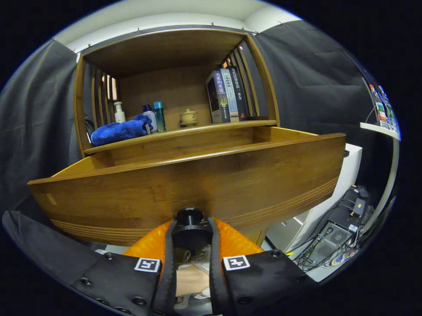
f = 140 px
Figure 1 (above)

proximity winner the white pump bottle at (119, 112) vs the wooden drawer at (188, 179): wooden drawer
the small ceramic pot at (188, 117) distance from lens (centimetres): 59
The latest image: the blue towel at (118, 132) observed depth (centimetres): 34
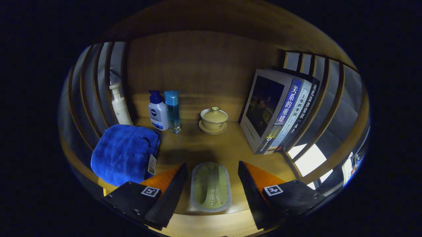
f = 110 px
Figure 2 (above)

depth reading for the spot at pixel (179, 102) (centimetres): 36
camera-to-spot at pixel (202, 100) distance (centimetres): 37
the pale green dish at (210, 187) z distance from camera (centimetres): 15
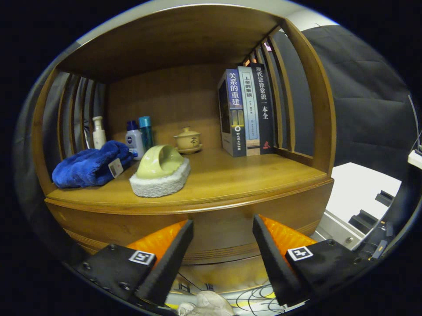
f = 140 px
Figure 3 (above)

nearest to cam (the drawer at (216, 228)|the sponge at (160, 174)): drawer
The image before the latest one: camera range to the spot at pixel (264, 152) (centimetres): 29
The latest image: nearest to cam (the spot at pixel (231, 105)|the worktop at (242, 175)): worktop at (242, 175)
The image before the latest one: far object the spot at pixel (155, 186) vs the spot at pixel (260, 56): spot at pixel (260, 56)
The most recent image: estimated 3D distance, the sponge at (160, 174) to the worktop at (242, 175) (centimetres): 12
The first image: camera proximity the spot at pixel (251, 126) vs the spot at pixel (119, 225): spot at pixel (119, 225)
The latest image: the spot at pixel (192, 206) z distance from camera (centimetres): 15
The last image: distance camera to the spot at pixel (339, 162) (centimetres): 75
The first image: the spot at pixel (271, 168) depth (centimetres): 15
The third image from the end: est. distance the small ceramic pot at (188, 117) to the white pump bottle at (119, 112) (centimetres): 31
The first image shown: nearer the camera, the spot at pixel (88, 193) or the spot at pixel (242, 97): spot at pixel (88, 193)
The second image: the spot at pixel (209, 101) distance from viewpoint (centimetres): 37
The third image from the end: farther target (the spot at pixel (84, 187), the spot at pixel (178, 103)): spot at pixel (178, 103)
